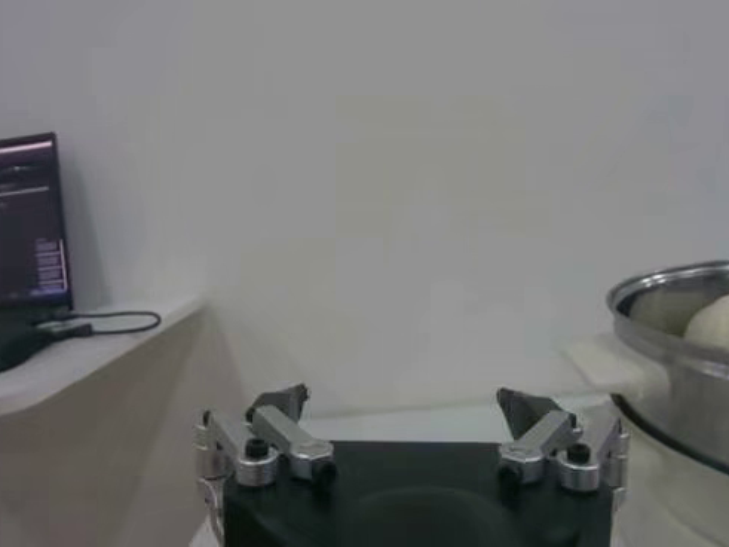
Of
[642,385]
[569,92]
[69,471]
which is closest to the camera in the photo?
[642,385]

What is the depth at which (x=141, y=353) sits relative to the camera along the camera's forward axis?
78.0 cm

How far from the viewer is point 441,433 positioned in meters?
0.65

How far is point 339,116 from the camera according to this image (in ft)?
2.22

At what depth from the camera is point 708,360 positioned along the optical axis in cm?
26.4

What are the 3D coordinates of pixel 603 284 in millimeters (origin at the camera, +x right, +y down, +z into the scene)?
(333, 15, 663)

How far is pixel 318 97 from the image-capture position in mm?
677

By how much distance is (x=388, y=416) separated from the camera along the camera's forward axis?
71.2cm

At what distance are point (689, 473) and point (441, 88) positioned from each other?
1.728 feet

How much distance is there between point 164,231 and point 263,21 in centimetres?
33.1

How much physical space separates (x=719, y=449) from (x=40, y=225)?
2.697 feet

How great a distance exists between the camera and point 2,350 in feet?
1.57

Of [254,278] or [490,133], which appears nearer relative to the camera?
[490,133]

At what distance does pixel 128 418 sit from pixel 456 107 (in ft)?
2.31

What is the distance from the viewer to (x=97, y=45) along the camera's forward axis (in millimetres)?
710

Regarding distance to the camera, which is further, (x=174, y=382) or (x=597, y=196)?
(x=174, y=382)

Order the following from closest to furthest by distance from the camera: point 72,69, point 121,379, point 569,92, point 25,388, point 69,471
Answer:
point 25,388, point 569,92, point 72,69, point 121,379, point 69,471

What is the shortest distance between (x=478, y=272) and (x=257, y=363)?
0.36m

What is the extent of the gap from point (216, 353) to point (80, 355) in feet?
0.90

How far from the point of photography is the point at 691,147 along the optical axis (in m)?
0.62

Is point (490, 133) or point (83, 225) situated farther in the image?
point (83, 225)

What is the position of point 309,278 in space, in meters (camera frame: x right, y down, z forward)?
(-0.080, 0.008, 0.721)

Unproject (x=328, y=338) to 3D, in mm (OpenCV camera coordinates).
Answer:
(-52, 96, 733)
